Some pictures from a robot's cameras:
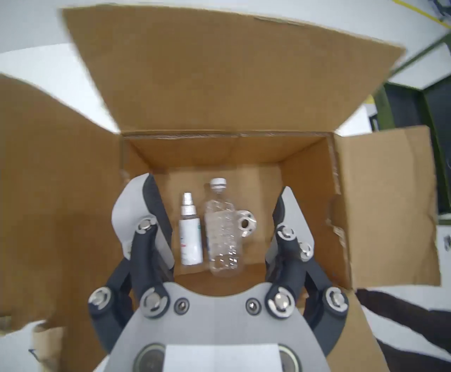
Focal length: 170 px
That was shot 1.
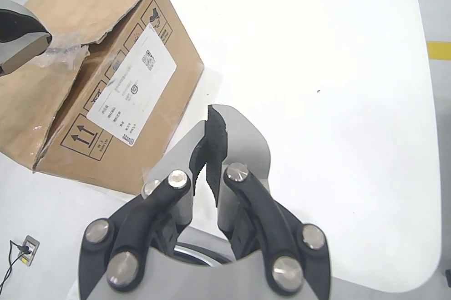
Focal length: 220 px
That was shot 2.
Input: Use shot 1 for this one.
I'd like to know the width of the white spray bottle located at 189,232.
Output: about 4.0 cm
